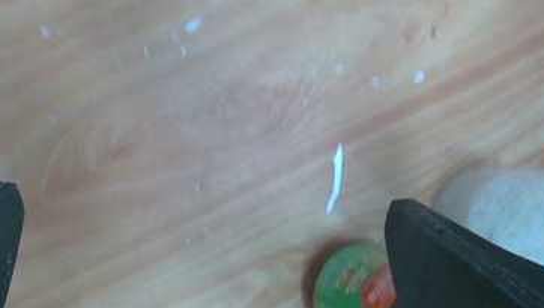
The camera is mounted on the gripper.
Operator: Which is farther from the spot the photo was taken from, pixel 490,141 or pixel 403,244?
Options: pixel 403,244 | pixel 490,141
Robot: pixel 490,141
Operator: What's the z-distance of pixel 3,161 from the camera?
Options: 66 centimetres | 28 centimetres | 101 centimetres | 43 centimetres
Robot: 28 centimetres
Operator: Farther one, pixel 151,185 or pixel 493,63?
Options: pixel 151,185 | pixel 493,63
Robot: pixel 493,63
